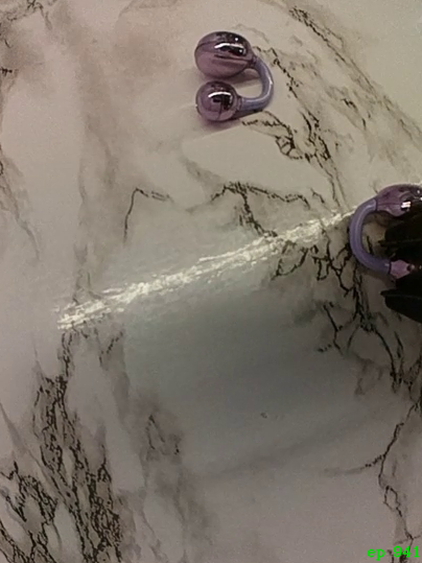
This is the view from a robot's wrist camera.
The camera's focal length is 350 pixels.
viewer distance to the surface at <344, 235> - 9.8 centimetres
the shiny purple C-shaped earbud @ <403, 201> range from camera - 8.8 centimetres
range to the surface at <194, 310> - 9.7 centimetres
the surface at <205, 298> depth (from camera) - 9.7 centimetres
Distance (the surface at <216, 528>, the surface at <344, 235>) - 9.7 centimetres
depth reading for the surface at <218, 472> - 9.2 centimetres
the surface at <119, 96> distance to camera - 10.4 centimetres
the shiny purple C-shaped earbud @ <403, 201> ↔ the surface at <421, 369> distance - 5.1 centimetres
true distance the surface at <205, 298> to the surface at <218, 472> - 5.1 centimetres
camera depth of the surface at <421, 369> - 9.3 centimetres
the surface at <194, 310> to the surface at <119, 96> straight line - 7.5 centimetres
